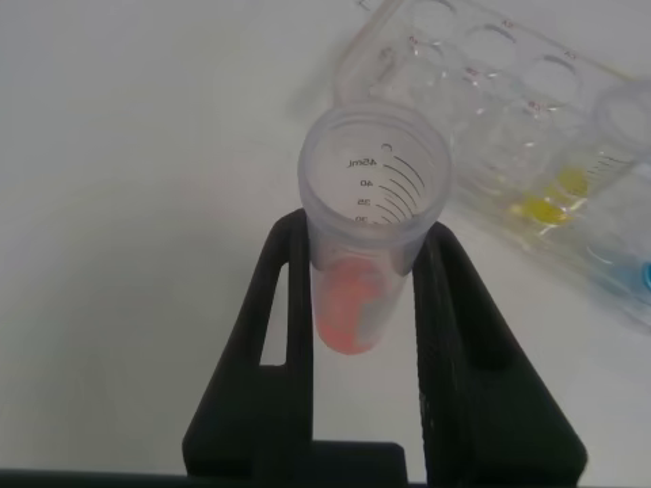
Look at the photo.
Operator: i need the depth for pixel (x=22, y=321)
A: 490 mm B: 278 mm
Robot: B
Operator: Is pixel (x=509, y=174) nearer than 560 mm to the camera or not?
A: Yes B: No
Robot: A
Operator: Check whether pixel (x=464, y=346) lies at a greater depth than pixel (x=505, y=204).
A: No B: Yes
Robot: A
Operator: How far back from the lens is pixel (x=506, y=288)?
A: 148 mm B: 266 mm C: 46 mm D: 83 mm
Robot: B
Operator: Estimate the camera's range to pixel (x=185, y=96).
A: 647 mm B: 2653 mm C: 1310 mm D: 319 mm
Robot: D
Operator: From the camera, how far is pixel (x=514, y=54)?
A: 1943 mm B: 575 mm C: 313 mm D: 1057 mm
Robot: C
